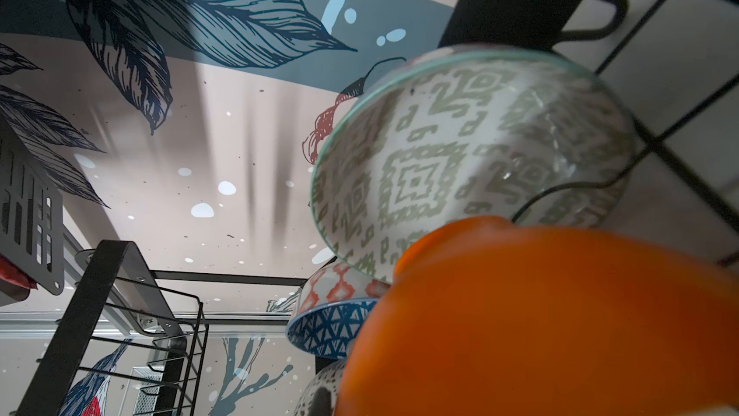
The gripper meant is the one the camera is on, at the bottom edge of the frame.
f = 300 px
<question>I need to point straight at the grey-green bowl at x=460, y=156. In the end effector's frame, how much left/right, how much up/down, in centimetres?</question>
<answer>right by 6.0 centimetres / up by 5.3 centimetres</answer>
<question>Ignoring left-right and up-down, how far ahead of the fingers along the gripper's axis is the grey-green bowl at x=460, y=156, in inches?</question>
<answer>3.5 inches</answer>
